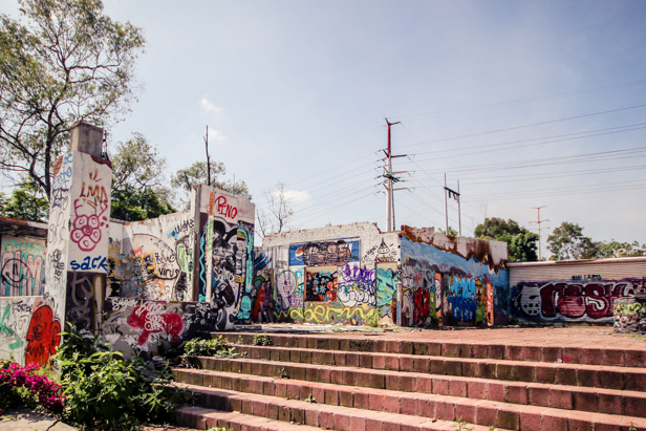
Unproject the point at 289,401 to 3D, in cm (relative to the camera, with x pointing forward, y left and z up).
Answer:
(560, 44, -243)

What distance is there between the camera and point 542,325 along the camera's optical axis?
1886 centimetres

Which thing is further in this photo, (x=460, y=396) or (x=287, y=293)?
(x=287, y=293)

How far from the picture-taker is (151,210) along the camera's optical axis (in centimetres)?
2408

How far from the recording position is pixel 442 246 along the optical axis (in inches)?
670

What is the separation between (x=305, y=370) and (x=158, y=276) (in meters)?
7.26

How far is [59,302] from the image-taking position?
21.1ft

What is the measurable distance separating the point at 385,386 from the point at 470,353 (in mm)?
1246

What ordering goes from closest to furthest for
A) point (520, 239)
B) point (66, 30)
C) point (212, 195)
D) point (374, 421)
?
point (374, 421) < point (212, 195) < point (66, 30) < point (520, 239)

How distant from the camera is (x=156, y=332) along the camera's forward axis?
291 inches

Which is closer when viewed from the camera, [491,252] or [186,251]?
[186,251]

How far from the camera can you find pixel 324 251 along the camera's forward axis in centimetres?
1576

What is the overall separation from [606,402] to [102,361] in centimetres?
589

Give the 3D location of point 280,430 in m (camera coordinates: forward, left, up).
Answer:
(4.85, 0.49, -2.45)

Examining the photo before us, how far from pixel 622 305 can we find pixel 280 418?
1021cm

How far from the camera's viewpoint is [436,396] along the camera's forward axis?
17.0 feet

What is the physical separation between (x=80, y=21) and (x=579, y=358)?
904 inches

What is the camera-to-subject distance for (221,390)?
6.33m

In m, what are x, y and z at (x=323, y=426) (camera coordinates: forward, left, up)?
(5.01, 0.00, -2.47)

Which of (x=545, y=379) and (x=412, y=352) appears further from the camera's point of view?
(x=412, y=352)

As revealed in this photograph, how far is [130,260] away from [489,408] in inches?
440

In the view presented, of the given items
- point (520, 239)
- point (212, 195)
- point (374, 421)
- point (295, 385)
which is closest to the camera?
point (374, 421)

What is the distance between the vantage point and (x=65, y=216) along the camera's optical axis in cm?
665
